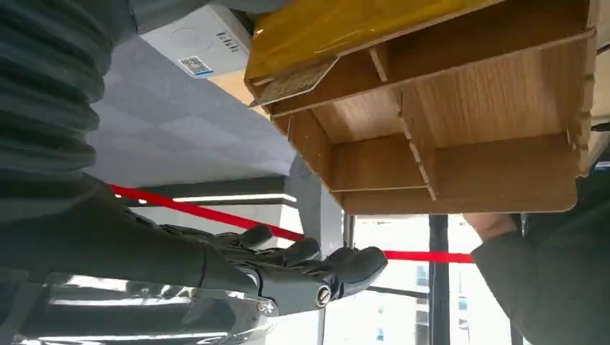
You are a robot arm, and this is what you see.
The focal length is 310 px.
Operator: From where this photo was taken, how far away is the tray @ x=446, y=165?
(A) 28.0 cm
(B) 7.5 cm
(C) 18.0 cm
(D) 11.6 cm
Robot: A
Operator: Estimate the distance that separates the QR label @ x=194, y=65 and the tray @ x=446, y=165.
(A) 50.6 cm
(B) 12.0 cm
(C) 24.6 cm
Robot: C
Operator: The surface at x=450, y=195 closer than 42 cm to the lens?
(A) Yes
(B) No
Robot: A
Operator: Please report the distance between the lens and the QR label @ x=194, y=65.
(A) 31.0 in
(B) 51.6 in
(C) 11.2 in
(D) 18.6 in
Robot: C
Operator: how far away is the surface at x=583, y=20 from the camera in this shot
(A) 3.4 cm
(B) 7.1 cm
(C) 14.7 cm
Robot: C
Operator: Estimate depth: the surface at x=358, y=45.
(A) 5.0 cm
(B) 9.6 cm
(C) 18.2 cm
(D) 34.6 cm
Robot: C
